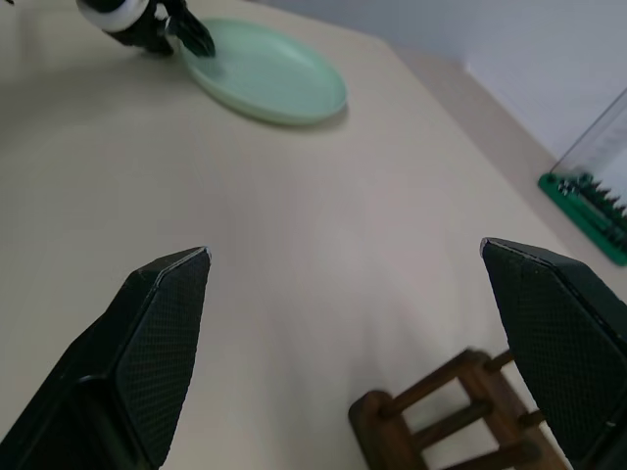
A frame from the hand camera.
Could you figure out which of pixel (198,39) and pixel (317,392) is farther away?

pixel (198,39)

Pick the farther one: pixel (343,376) or pixel (581,451).

pixel (343,376)

Which has the lower depth value, pixel (160,65) or pixel (175,363)?

pixel (175,363)

How far from the camera would you say pixel (309,412) is? In centimetres, please.

22.1

How far would I have to move to get from pixel (160,65) to pixel (581,451) in a straight line? In centimetres, please.

43.5

what's the real distance pixel (309,412) to pixel (175,363)
In centimetres, please.

16.6

